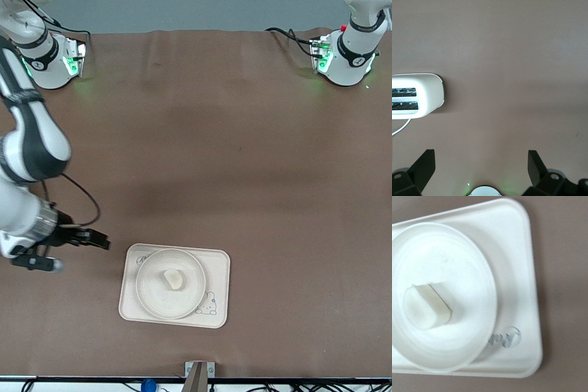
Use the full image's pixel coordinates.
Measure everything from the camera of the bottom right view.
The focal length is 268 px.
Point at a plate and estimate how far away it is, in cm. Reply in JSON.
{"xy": [466, 259], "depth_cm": 35.1}
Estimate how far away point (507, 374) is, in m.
0.35
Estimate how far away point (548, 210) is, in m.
0.31
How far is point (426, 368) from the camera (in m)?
0.39
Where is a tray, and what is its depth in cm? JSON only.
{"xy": [519, 239], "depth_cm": 32.3}
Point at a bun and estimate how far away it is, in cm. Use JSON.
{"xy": [428, 306], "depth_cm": 34.1}
